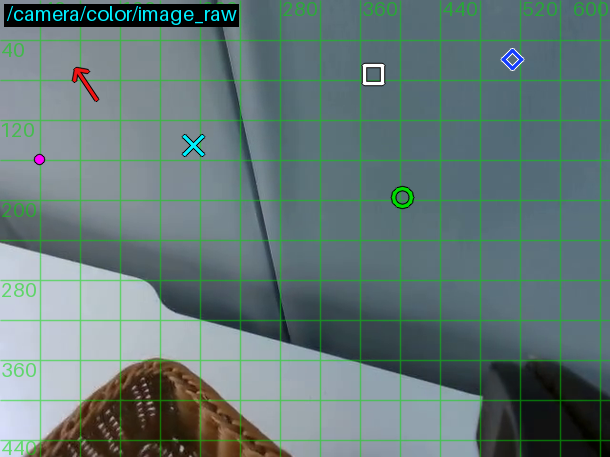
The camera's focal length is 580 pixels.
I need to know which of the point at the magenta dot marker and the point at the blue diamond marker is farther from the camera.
The point at the magenta dot marker

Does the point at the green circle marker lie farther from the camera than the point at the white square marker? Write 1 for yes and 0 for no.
1

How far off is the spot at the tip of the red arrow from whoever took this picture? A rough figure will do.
50 cm

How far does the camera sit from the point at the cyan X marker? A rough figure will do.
52 cm

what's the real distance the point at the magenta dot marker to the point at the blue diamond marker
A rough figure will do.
50 cm

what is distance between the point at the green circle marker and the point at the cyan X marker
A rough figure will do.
19 cm

